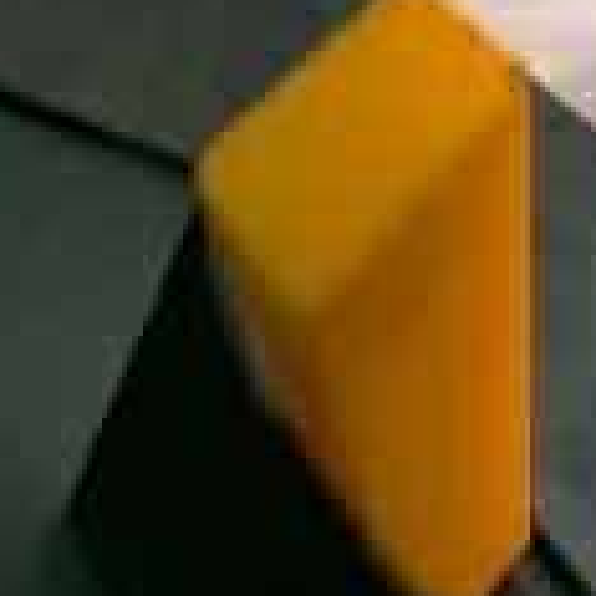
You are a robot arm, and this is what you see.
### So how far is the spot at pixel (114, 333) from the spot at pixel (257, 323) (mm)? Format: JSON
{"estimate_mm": 177}

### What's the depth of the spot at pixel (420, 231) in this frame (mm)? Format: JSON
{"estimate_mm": 124}

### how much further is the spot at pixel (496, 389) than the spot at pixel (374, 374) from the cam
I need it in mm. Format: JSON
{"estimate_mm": 38}

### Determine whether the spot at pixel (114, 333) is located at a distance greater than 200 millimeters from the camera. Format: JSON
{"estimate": true}

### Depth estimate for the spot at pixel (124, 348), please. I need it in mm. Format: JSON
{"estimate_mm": 300}

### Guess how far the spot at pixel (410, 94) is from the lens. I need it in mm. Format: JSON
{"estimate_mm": 129}

